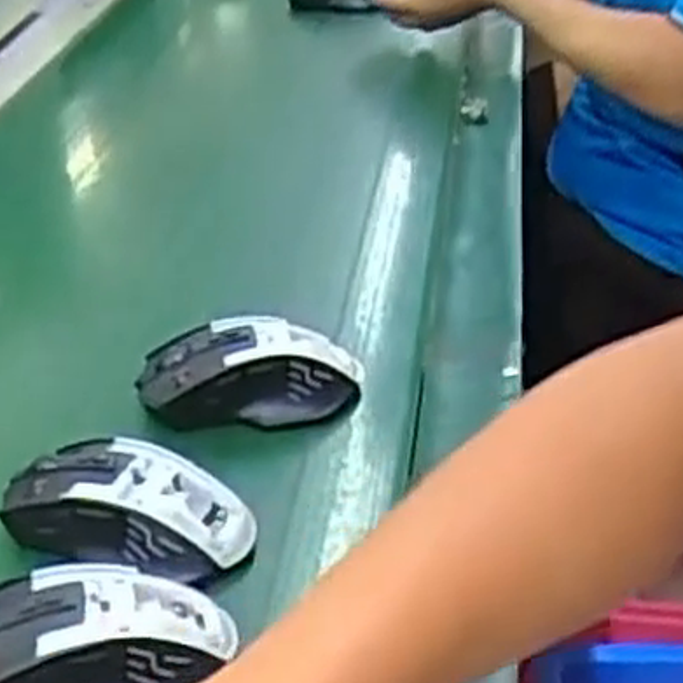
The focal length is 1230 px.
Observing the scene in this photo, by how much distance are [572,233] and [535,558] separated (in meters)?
0.84

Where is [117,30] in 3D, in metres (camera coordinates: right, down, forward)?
(-0.244, -0.338, 1.333)

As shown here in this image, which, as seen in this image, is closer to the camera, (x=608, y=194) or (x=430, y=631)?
(x=430, y=631)

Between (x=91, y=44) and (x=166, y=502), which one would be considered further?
(x=91, y=44)

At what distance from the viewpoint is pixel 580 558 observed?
40.5 centimetres

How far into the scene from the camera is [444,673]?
39.1 centimetres

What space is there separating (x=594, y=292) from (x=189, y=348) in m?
0.66

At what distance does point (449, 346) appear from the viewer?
27.16 inches

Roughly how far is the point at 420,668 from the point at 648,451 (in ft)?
0.34

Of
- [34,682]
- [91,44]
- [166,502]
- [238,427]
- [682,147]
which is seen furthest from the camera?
[91,44]

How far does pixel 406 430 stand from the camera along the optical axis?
0.62 meters

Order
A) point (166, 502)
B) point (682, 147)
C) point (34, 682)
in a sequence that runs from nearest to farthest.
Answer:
1. point (34, 682)
2. point (166, 502)
3. point (682, 147)

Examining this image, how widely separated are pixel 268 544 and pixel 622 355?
0.608 feet

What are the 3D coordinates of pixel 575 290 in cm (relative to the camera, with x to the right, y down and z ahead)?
(22.5, -4.8, 120.6)

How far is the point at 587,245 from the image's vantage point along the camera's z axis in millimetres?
1204

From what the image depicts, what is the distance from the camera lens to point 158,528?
516mm

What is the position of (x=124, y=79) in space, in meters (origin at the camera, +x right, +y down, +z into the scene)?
(-0.223, -0.269, 1.257)

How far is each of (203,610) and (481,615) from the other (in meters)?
0.14

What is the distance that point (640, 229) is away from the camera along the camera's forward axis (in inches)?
46.15

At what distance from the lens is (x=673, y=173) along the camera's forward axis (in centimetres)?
113.0

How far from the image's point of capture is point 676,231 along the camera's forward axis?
1148 millimetres

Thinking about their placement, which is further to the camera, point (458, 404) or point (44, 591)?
point (458, 404)
